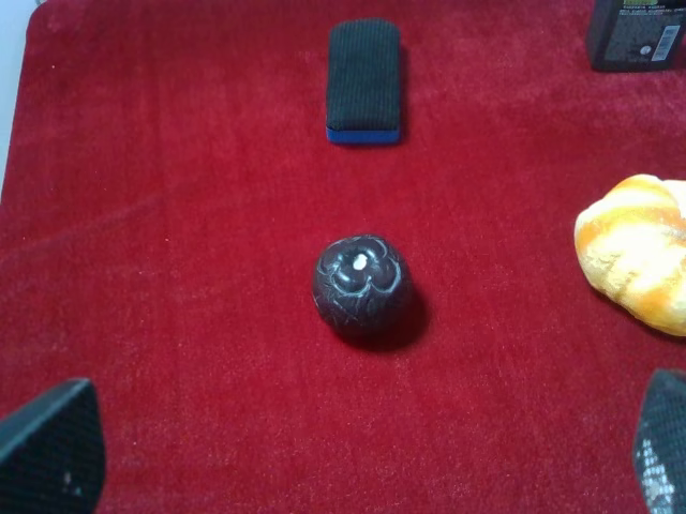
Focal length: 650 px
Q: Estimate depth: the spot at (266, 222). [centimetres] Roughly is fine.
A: Maybe 45 centimetres.
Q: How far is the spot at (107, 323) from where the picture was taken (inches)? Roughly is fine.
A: Roughly 16 inches.
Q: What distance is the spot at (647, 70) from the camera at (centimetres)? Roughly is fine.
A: About 51 centimetres from the camera.
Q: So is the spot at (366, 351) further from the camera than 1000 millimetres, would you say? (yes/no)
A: No
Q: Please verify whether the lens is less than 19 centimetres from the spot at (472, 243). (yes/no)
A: No
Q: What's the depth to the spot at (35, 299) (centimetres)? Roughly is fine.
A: The camera is 42 centimetres from the spot at (35, 299).
